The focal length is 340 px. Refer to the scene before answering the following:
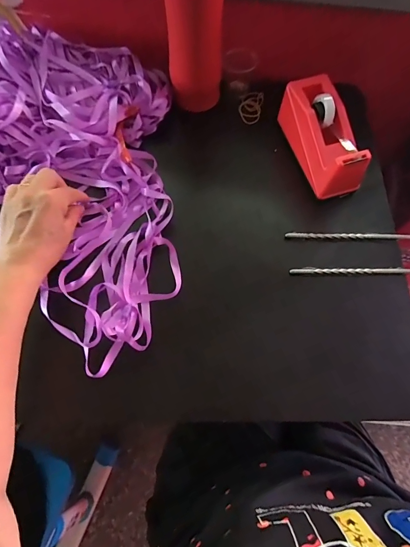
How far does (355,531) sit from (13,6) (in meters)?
0.770

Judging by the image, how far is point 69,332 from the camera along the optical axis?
0.382 meters

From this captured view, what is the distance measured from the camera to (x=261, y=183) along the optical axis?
0.551 meters

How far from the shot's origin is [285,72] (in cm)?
59.2

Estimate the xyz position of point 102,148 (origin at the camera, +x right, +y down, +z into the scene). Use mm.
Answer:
(-136, -165, 448)

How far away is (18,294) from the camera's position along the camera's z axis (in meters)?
0.326

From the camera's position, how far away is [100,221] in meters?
0.430

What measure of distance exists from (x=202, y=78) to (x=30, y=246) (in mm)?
319

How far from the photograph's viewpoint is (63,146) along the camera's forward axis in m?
0.447

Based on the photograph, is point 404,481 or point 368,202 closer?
point 368,202

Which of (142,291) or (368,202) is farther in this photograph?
(368,202)

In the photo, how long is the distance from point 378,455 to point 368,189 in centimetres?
39.0

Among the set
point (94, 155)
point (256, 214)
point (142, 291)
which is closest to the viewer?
point (142, 291)

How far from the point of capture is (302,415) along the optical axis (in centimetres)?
47.9

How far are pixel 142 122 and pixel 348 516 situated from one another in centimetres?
50.6

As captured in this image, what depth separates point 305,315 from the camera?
48.4 centimetres

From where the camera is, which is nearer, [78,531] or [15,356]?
[15,356]

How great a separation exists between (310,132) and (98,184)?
0.286 meters

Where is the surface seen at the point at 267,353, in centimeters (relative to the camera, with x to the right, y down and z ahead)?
(9.6, 12.4, 51.9)

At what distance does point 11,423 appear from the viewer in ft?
0.994

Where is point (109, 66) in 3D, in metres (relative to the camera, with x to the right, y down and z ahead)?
(-0.138, -0.299, 0.491)

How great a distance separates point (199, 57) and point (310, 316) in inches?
14.87

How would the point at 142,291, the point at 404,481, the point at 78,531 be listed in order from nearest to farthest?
the point at 142,291 < the point at 78,531 < the point at 404,481
